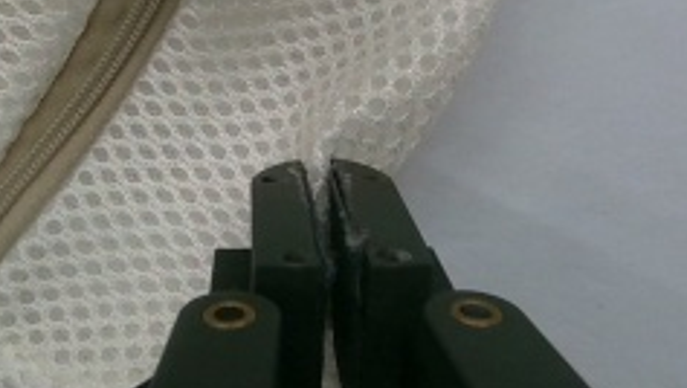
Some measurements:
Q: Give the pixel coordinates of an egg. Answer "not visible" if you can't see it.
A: not visible
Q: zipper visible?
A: Yep.
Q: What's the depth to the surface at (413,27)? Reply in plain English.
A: Estimated at 10.1 centimeters.
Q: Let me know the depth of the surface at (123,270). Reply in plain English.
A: Roughly 10.2 centimeters.
